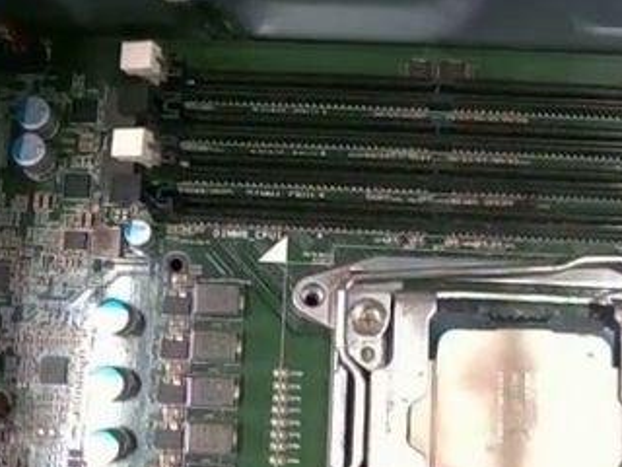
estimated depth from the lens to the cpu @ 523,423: 16.8 centimetres
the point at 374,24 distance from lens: 19.2 centimetres
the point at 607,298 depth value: 17.7 centimetres
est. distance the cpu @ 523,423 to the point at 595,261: 4.2 centimetres
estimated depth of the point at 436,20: 18.8 centimetres
